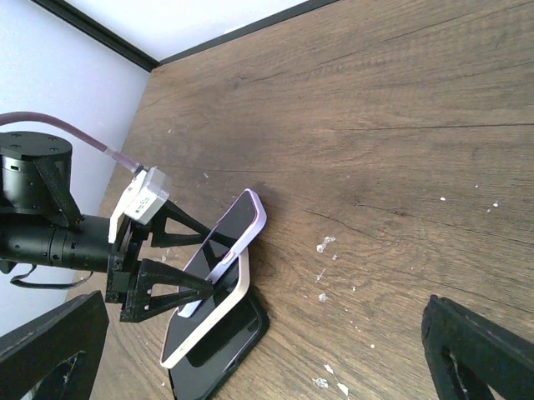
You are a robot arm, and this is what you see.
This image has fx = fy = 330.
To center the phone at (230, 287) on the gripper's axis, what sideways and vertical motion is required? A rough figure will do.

left by 4 centimetres, down by 14 centimetres

